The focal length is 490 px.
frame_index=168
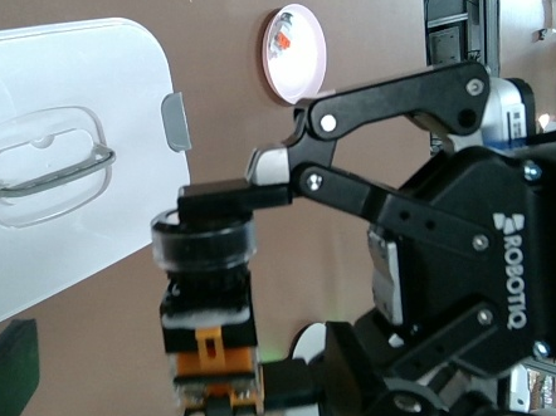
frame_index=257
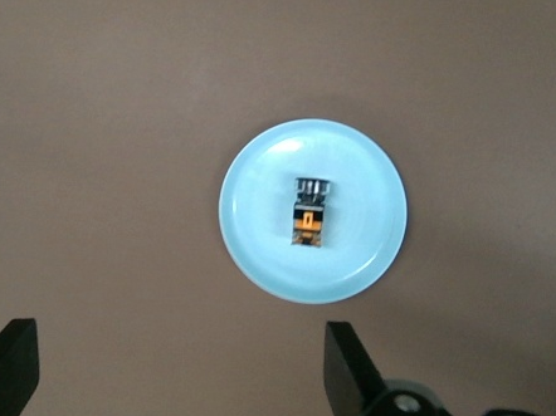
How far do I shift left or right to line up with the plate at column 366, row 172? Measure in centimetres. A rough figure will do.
right 16 cm

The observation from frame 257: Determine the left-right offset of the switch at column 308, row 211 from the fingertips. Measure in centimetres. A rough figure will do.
right 11 cm

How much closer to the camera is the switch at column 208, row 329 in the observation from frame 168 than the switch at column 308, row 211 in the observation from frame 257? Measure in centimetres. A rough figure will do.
34 cm

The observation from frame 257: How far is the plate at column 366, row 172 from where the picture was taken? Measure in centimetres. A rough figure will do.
about 49 cm

